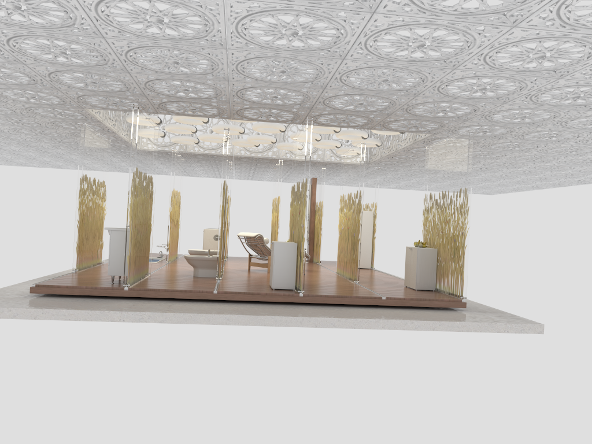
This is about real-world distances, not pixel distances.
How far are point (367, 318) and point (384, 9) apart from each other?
390 centimetres

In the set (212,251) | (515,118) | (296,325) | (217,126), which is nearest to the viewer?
(296,325)

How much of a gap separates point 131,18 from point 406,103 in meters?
3.99

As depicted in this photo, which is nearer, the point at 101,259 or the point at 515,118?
the point at 515,118

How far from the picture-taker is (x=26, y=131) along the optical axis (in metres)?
11.4

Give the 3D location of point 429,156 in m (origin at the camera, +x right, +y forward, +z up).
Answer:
(2.46, 9.42, 1.21)

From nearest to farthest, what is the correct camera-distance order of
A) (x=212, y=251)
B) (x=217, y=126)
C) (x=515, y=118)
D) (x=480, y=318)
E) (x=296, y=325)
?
(x=296, y=325)
(x=480, y=318)
(x=515, y=118)
(x=212, y=251)
(x=217, y=126)

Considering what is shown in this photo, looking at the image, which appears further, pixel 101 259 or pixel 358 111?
pixel 101 259

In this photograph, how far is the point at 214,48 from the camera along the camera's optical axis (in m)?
5.34

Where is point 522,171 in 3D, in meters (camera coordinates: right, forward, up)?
(6.18, 14.00, 1.37)

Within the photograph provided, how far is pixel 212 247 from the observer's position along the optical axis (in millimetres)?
13585

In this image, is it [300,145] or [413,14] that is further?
[300,145]

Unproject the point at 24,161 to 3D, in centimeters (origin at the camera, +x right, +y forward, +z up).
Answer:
(-946, 1787, 213)

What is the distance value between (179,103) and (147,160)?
1037 mm

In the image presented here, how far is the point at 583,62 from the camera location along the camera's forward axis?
520cm

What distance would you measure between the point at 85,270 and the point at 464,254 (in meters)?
6.52

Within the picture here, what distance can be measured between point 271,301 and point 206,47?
369 centimetres

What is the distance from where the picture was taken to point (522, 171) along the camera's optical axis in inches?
547

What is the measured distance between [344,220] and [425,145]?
2.27 meters

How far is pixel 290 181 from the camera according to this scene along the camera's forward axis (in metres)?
20.8

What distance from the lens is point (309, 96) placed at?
279 inches

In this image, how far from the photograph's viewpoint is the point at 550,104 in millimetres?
6856

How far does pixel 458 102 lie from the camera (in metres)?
7.01
